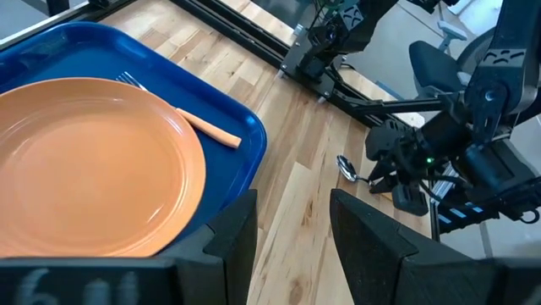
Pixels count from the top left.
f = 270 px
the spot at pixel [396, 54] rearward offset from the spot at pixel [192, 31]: 2040 mm
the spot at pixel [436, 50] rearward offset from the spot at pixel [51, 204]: 1834 mm
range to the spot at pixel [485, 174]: 350 mm
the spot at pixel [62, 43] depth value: 399 mm
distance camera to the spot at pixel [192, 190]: 352 mm
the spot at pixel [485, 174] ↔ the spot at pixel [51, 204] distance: 520 mm
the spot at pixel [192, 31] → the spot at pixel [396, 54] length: 2541 mm
